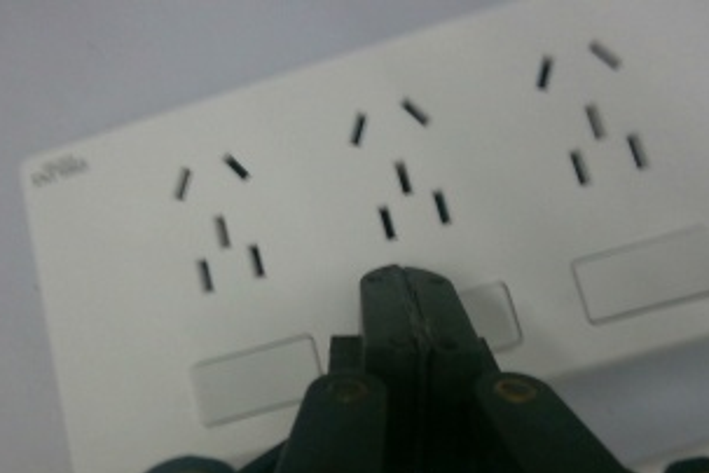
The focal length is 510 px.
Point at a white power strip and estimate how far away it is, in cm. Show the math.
Location: (562, 151)
Edge pixels: (411, 35), (491, 343)
Apparent span = sqrt((491 - 411)**2 + (343 - 35)**2) = 318 px
Actual span ~ 7.4 cm
Distance = focal length * actual span / apparent span = 510 * 7.4 / 318 = 11.9 cm
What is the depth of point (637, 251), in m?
0.108
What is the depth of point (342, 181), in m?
0.117
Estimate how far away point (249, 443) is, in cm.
11.4
